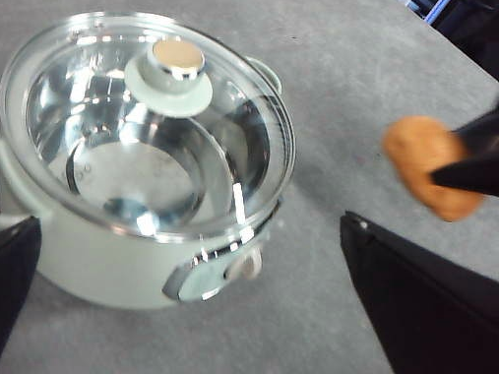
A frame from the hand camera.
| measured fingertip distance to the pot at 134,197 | 32 cm |
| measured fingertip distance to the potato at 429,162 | 23 cm |
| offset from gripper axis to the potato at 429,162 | right 16 cm, down 5 cm |
